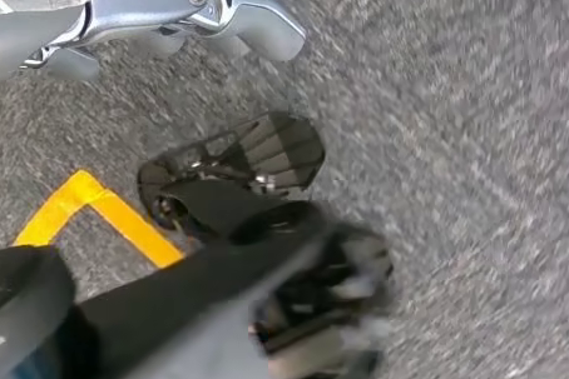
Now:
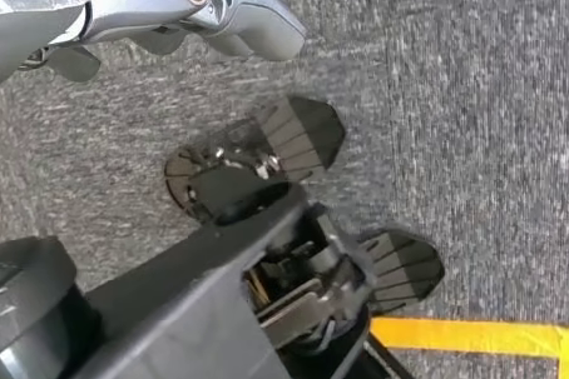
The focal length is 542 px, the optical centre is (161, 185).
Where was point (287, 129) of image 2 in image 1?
[267, 145]
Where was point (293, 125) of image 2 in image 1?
[273, 142]
